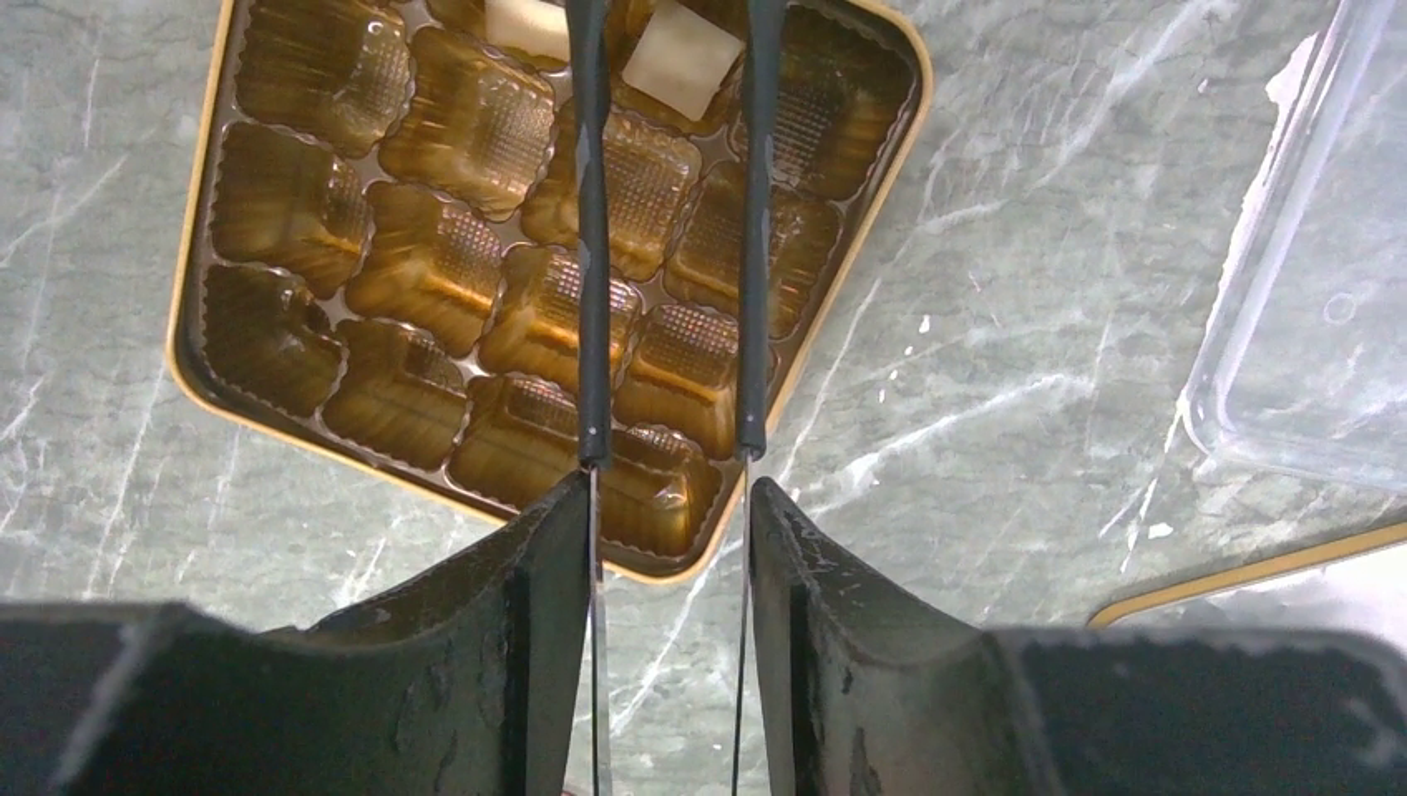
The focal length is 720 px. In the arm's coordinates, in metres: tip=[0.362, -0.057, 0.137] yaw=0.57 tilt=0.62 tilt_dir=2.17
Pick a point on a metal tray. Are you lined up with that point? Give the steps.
Metal tray: pixel (374, 305)
Spot straight below the gripper: (692, 370)
Offset right in the image ≈ -0.096 m
Offset up in the image ≈ 0.027 m
Image right, in the arm's axes = (cos(yaw), sin(yaw)) = (cos(0.57), sin(0.57)) = (0.842, 0.540)
Image up, in the arm's axes = (-sin(yaw), cos(yaw)) = (-0.540, 0.842)
Move = offset right * image right + offset up * image up = -0.096 * (0.842, 0.540) + 0.027 * (-0.540, 0.842) = (-0.095, -0.029) m
New position = tip + move = (0.362, -0.057) + (-0.095, -0.029) = (0.267, -0.086) m
Length of the move = sqrt((-0.095)^2 + (-0.029)^2) = 0.099 m
Lined up (within 0.02 m)? 0.099 >= 0.02, so no
